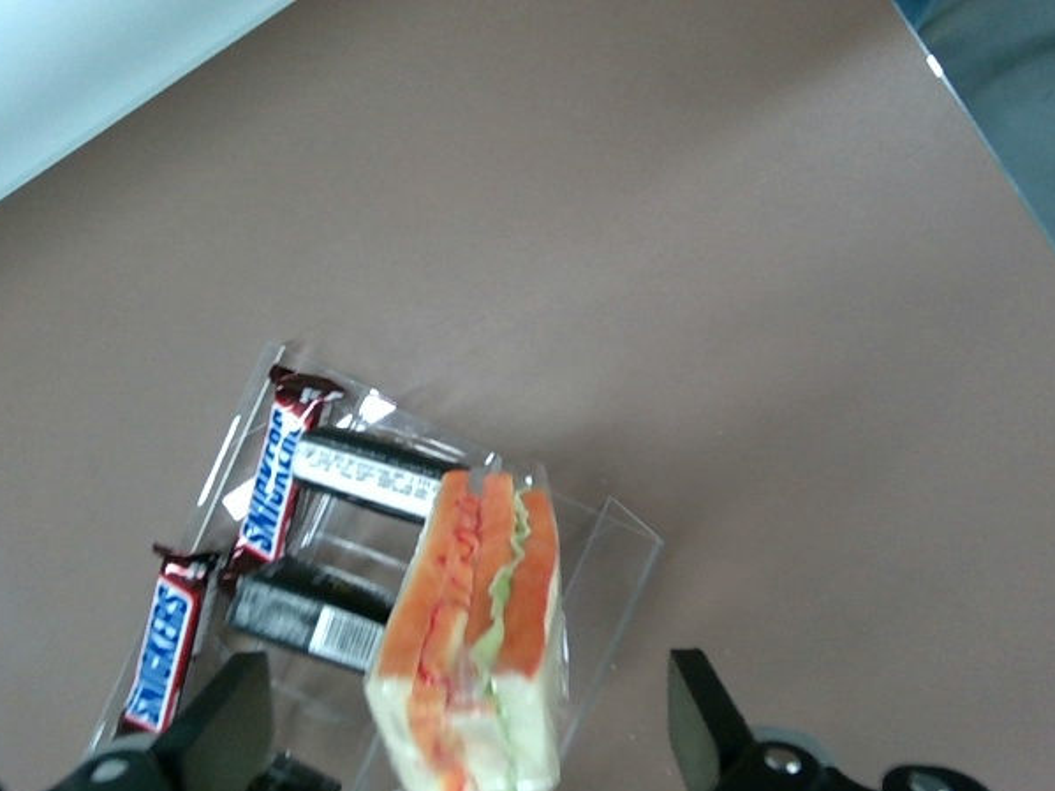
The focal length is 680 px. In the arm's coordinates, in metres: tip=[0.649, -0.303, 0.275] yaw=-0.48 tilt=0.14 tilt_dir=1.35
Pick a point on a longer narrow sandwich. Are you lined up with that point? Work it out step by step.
Longer narrow sandwich: at (465, 673)
Spot straight below the gripper: (496, 590)
Error right in the image ≈ -0.007 m
Error up in the image ≈ -0.017 m
Image right, in the arm's axes = (cos(yaw), sin(yaw)) = (cos(-0.48), sin(-0.48)) = (0.887, -0.462)
Image up, in the arm's axes = (-sin(yaw), cos(yaw)) = (0.462, 0.887)
Move = error right × image right + error up × image up = -0.007 × (0.887, -0.462) + (-0.017) × (0.462, 0.887) = (-0.014, -0.012) m
Target = tip + move = (0.649, -0.303) + (-0.014, -0.012) = (0.635, -0.315) m
Length of the move = √((-0.014)² + (-0.012)²) = 0.018 m
Lined up (within 0.02 m)? 0.018 < 0.02, so yes
